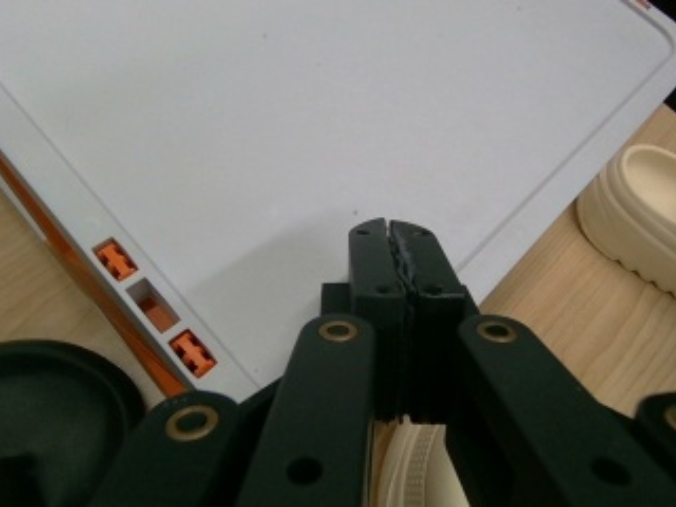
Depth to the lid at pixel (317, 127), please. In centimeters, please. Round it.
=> roughly 13 cm
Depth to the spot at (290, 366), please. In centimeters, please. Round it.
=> roughly 7 cm
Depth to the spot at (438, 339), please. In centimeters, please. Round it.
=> roughly 8 cm
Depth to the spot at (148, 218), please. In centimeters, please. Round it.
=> roughly 11 cm
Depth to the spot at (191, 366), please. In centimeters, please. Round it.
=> roughly 9 cm
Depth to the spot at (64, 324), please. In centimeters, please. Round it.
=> roughly 25 cm
